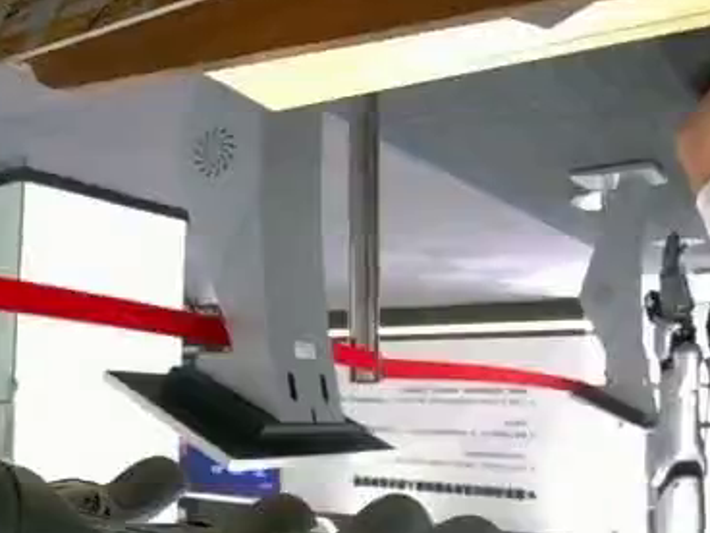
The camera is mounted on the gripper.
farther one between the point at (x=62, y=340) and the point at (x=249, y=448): The point at (x=62, y=340).
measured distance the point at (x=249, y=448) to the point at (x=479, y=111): 179 cm.
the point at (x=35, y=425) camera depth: 337 cm.
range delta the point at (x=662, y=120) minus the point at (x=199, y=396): 151 cm.
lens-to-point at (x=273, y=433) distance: 129 cm.
